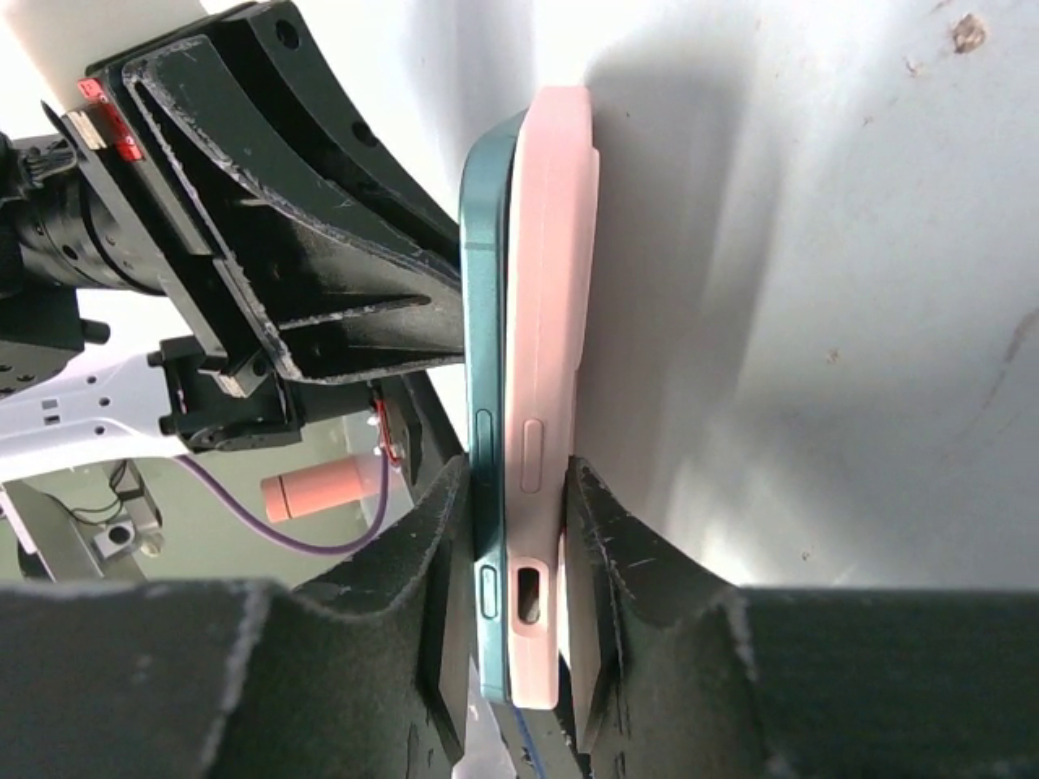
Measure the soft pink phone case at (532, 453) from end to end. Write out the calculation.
Actual size: about 13.8 cm
Edge pixels: (513, 702), (562, 88)
Size in the image = sqrt((562 - 513)^2 + (702 - 88)^2) = 616 px
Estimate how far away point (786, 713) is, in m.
0.033
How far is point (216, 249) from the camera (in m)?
0.176
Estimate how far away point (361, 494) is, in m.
0.944
